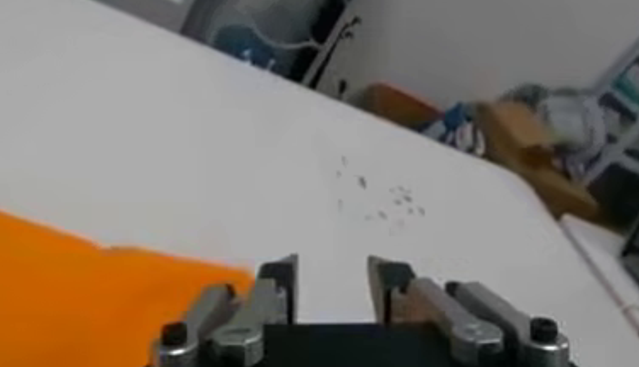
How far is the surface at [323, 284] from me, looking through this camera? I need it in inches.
15.9 in
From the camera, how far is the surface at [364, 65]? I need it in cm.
216.5 cm
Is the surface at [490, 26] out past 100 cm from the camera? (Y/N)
Y
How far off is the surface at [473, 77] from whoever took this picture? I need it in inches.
90.6 in
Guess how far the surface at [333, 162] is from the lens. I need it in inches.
21.4 in
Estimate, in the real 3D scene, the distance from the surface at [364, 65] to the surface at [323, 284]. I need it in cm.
184.9 cm
